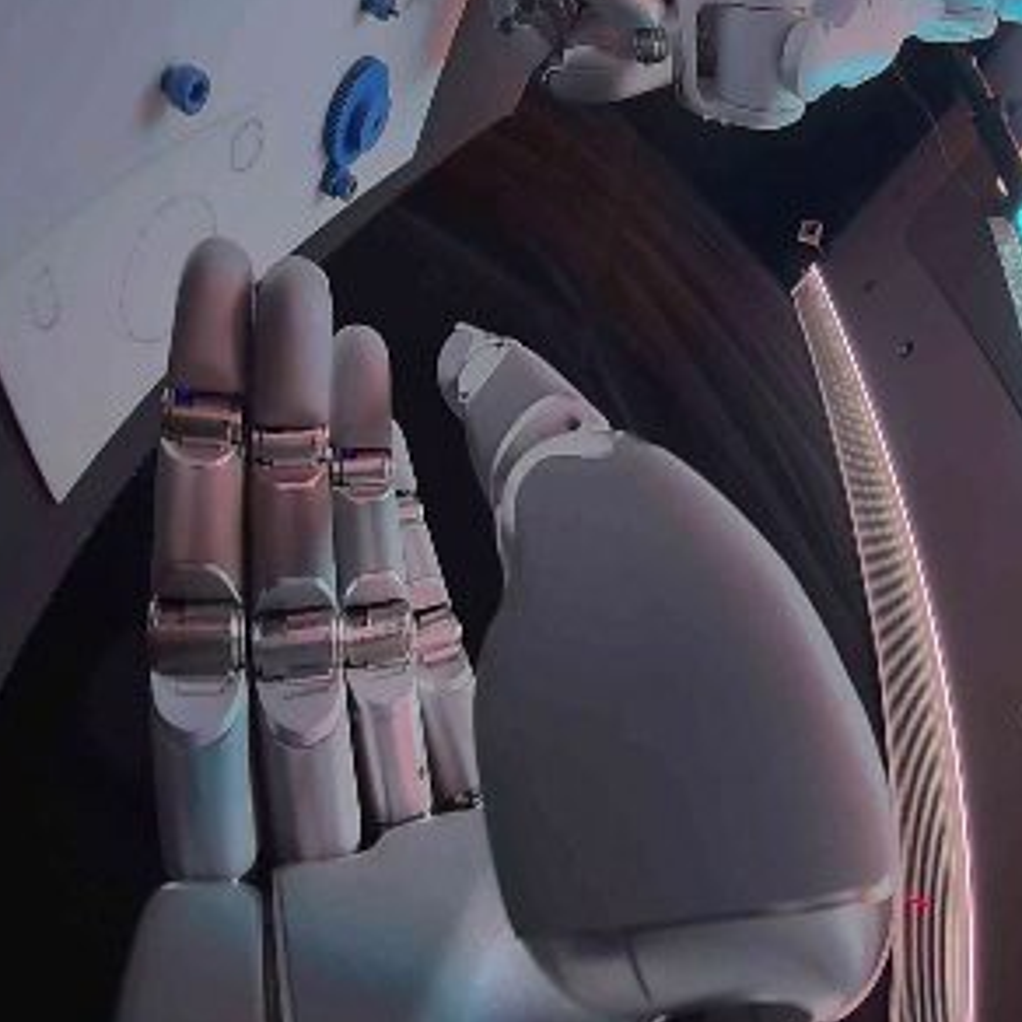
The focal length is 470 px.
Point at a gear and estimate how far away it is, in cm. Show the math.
Pixel: (355, 124)
Endpoints: (319, 192), (383, 63)
Span in the image = √((383 - 319)² + (192 - 63)²) = 144 px
Physical span ≈ 8.0 cm
Distance from the camera = focal length · physical span / span in the image = 470 · 8.0 / 144 = 26.1 cm
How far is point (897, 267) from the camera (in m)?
2.113
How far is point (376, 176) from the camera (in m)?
0.356
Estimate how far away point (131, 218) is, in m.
0.133
